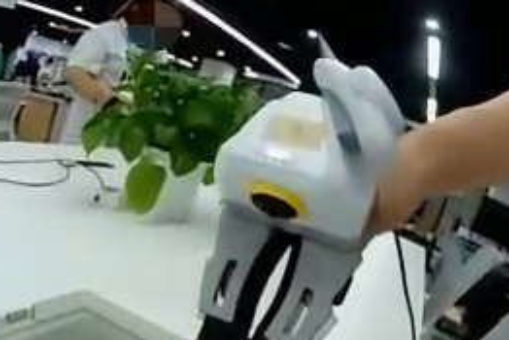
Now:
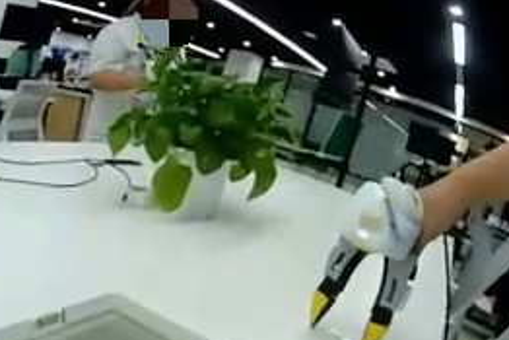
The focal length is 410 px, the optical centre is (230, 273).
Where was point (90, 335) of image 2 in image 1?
[61, 332]
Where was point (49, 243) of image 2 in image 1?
[19, 240]
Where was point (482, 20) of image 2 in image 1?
[458, 34]
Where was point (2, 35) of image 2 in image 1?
out of view
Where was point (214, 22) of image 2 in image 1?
[190, 30]
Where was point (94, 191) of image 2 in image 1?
[65, 191]
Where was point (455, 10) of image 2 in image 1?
[431, 24]
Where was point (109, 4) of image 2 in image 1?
[87, 10]
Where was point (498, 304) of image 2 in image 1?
[467, 315]
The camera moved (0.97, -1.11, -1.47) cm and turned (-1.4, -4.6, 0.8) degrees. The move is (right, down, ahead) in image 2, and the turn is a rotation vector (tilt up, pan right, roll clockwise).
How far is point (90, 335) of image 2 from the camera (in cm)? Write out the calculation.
Match in image 1: (61, 332)
Lens distortion: too large to triangulate
Depth by eye ≈ 32.2 cm
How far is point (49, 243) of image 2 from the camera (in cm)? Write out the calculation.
Match in image 1: (19, 240)
Lens distortion: too large to triangulate
Depth by eye ≈ 50.5 cm
